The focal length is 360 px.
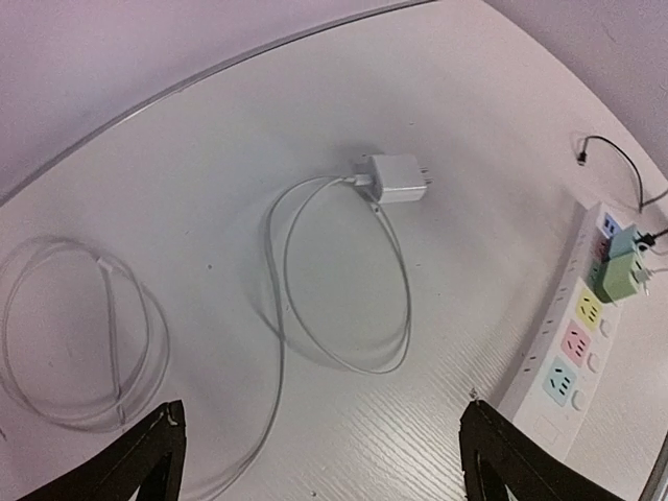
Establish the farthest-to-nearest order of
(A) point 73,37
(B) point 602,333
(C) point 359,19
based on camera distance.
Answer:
(C) point 359,19 > (B) point 602,333 > (A) point 73,37

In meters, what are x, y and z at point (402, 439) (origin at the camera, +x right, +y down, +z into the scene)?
(0.059, 0.147, 0.237)

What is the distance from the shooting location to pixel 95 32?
23.6cm

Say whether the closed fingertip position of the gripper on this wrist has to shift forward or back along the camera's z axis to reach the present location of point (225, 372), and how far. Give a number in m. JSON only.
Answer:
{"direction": "forward", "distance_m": 0.146}

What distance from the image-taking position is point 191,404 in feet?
0.739

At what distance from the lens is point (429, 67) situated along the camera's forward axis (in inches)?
16.45

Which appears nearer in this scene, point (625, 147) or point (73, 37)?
point (73, 37)

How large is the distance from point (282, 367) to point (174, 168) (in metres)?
0.197

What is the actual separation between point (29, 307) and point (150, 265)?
12.2 cm

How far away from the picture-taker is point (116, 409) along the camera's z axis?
21.2cm

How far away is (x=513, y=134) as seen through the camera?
0.393m

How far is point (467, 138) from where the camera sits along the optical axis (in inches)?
14.63

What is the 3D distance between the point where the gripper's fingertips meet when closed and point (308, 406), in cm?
15.9

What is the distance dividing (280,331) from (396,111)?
264 mm

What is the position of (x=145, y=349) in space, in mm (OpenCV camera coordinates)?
(-133, 78, 235)

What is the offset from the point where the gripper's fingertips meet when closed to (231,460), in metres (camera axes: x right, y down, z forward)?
(-0.065, 0.100, 0.121)

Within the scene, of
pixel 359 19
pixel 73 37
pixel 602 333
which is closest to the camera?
pixel 73 37

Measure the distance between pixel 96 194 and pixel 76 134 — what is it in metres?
0.096

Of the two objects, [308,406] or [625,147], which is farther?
[625,147]

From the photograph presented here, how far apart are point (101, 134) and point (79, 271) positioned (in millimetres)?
148

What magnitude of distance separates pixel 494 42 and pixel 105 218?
0.617 metres

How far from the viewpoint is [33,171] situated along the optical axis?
28.5 centimetres

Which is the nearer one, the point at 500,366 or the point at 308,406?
the point at 308,406

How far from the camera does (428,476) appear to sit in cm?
22.7

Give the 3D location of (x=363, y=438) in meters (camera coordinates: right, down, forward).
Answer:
(0.029, 0.142, 0.234)

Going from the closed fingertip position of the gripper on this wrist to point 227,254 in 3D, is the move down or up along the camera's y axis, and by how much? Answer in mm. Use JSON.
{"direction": "up", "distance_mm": 45}

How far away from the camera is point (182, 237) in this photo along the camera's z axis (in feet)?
0.900
